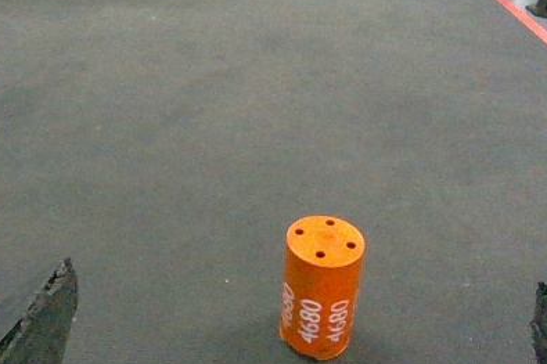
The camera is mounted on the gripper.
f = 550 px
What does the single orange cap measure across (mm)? 43
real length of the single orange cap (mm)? 88
